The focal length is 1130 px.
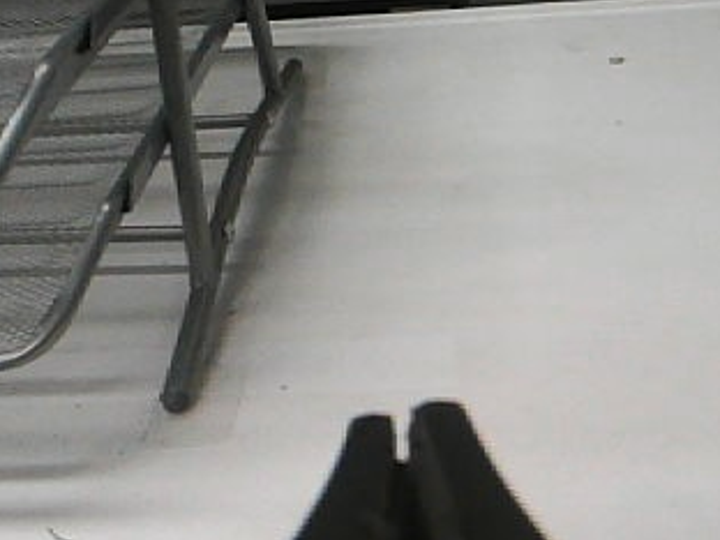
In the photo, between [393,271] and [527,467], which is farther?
[393,271]

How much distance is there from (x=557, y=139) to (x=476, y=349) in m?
0.160

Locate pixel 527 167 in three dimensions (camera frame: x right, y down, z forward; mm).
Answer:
(77, -47, 515)

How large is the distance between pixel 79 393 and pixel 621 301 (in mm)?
201

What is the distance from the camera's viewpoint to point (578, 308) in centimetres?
42.3

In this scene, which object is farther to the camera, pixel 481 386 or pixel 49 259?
pixel 49 259

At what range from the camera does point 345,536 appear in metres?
0.088

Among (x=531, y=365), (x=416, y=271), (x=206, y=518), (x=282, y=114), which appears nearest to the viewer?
(x=206, y=518)

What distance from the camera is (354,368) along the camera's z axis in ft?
1.343

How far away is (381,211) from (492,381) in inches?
4.96

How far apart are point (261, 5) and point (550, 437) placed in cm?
26.7

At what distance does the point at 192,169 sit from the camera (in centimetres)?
42.1

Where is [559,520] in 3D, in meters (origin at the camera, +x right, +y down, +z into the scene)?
(0.059, 0.073, 0.341)

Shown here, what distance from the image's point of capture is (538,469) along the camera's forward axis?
358 millimetres

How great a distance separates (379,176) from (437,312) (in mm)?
111

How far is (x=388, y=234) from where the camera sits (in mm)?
480

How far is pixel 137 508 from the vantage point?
14.36 inches

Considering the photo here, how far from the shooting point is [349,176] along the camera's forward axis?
52.5 centimetres

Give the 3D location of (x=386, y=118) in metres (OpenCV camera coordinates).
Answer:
(0.013, -0.076, 0.569)

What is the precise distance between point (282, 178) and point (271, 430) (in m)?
0.171

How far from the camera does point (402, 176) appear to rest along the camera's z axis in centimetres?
52.0

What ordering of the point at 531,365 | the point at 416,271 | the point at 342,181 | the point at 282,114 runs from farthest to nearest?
the point at 282,114
the point at 342,181
the point at 416,271
the point at 531,365
